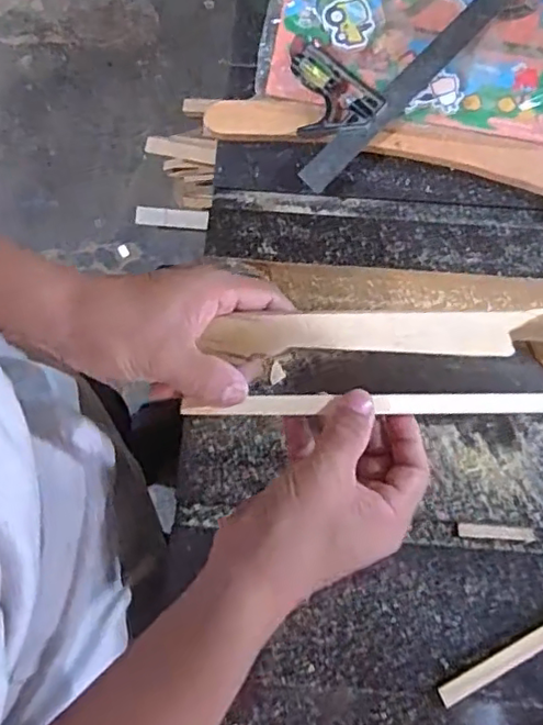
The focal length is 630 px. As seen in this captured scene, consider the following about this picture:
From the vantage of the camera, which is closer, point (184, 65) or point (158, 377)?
point (158, 377)

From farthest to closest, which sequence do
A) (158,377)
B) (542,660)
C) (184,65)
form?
(184,65), (542,660), (158,377)

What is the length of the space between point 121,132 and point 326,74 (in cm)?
105.2

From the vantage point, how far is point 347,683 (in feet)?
1.75

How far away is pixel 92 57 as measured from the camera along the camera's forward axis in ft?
4.84

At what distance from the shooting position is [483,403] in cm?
40.7

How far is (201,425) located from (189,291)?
19.5 centimetres

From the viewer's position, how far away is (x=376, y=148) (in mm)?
533

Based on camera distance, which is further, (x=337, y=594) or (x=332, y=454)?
(x=337, y=594)

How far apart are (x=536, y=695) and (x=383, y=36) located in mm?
541

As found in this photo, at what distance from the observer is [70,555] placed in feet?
1.48

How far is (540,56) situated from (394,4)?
14.1 centimetres

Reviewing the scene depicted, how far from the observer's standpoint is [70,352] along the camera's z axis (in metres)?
0.37

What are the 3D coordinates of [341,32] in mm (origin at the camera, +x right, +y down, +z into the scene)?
(63, -294, 511)

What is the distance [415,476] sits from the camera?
0.40m

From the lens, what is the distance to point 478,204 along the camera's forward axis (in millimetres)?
541

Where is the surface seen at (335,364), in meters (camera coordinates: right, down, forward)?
(0.055, -0.003, 0.542)

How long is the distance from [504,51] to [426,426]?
0.34 metres

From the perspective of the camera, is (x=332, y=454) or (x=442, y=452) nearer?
(x=332, y=454)

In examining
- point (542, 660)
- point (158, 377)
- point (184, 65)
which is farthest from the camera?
point (184, 65)

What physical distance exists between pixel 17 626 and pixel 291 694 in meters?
0.24

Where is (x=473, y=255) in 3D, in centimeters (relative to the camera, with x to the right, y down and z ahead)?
(17.9, -9.6, 53.9)

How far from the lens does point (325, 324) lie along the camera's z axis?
40.2 cm
